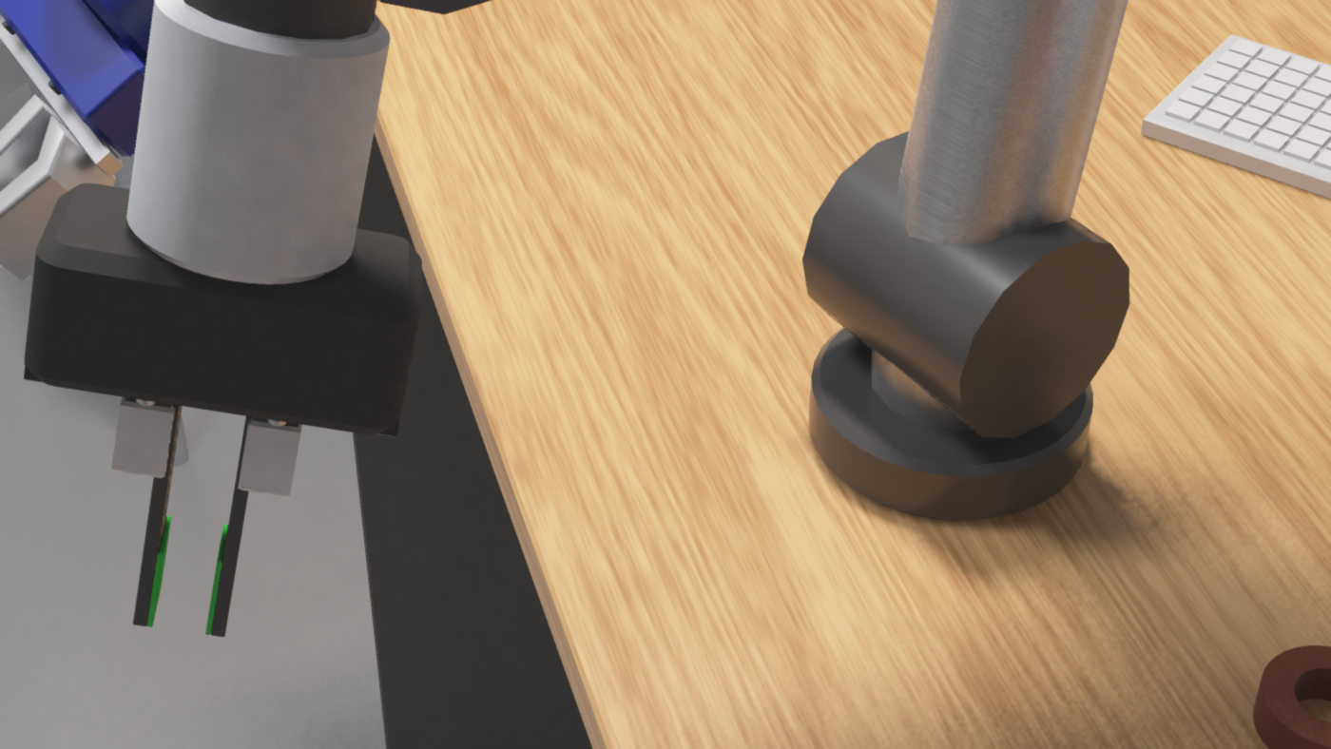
The scene depth at the spot at pixel <92, 411> is 2.464 m.
When the spot at pixel <945, 249> and the spot at pixel <367, 334> are compared by distance to the camera, the closer is the spot at pixel <367, 334>.
Looking through the camera, the spot at pixel <1125, 511> is about 1.018 m away.
Relative to the camera, the spot at pixel <1198, 732> sits at a depth of 0.906 m.
Relative to the camera, the spot at pixel <945, 438> sits at a depth of 1.005 m.
A straight line from the spot at pixel <367, 334> to the spot at pixel <554, 264> would be 0.639 m long.
The z-distance from the camera to the spot at pixel <554, 264> is 1.176 m.
